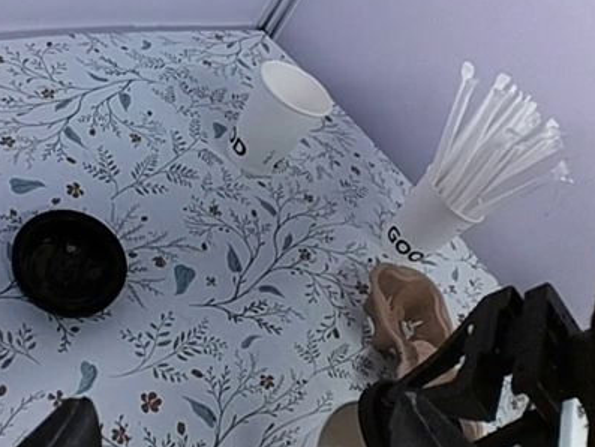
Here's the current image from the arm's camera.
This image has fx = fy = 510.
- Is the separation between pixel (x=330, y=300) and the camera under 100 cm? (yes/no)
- yes
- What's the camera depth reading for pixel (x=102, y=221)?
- 42 cm
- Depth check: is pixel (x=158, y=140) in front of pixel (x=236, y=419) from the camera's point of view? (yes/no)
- no
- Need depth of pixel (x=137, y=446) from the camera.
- 32 cm
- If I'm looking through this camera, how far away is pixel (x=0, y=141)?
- 41 cm
